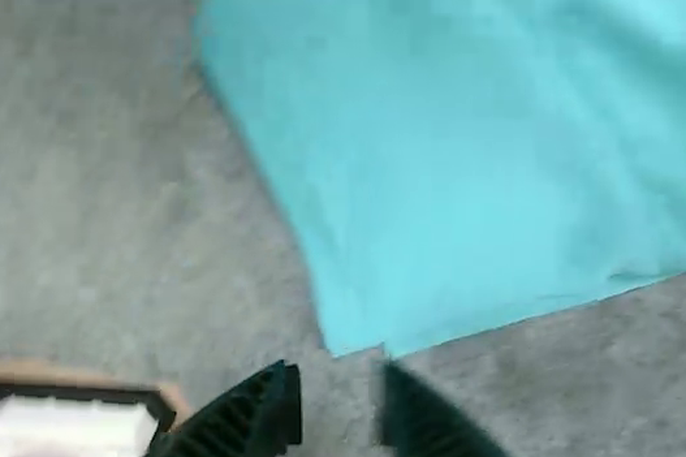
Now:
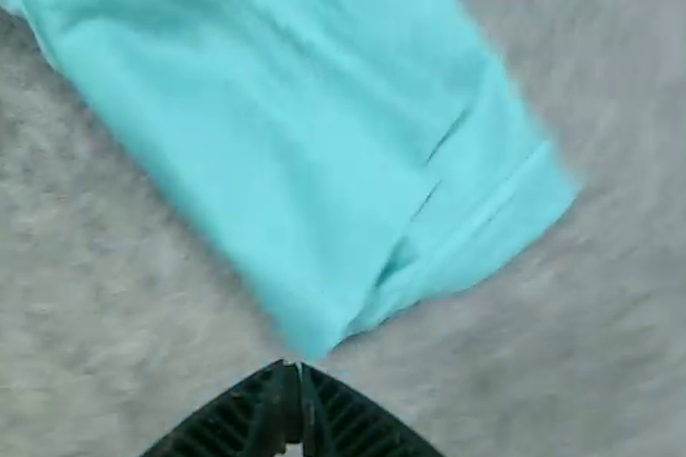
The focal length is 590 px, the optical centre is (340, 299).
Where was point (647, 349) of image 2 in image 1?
out of view
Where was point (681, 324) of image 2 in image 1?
out of view
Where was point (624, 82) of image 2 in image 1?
out of view
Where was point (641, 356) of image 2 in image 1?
out of view
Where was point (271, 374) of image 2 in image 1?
on the gripper
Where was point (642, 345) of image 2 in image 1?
out of view
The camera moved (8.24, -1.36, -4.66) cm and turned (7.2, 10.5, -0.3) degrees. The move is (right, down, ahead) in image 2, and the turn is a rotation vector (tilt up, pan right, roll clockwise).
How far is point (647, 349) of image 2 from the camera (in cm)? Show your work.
Same point in image 1: out of view, so can't triangulate
Depth ≈ 25.2 cm
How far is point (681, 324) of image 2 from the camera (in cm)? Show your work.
Same point in image 1: out of view, so can't triangulate
Depth ≈ 25.0 cm
